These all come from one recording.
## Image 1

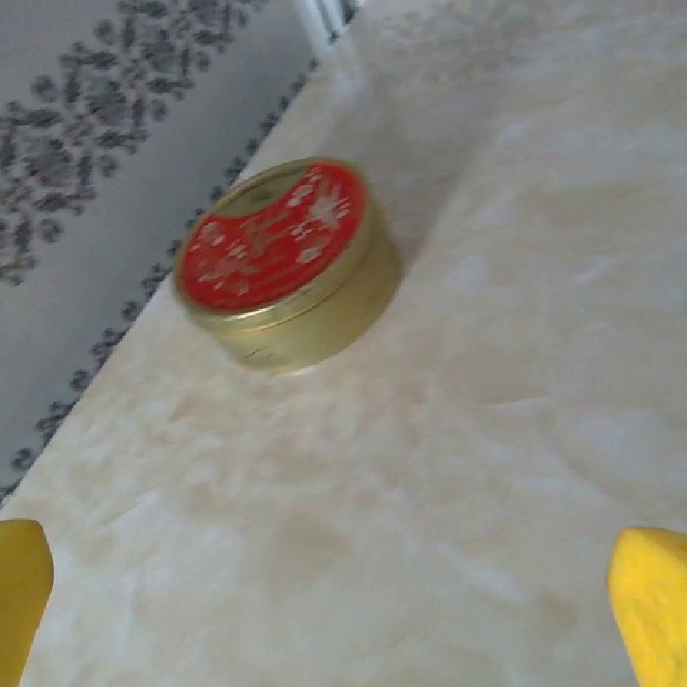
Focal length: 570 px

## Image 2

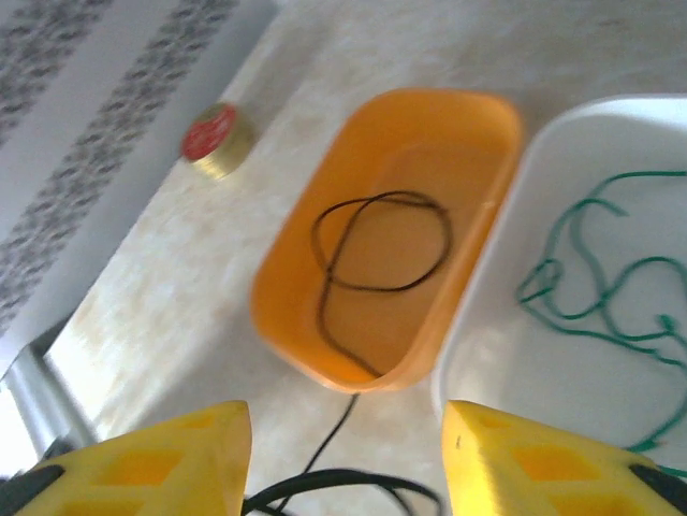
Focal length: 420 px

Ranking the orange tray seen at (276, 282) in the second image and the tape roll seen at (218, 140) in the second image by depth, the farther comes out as the tape roll.
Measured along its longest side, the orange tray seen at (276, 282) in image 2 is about 24.6 centimetres.
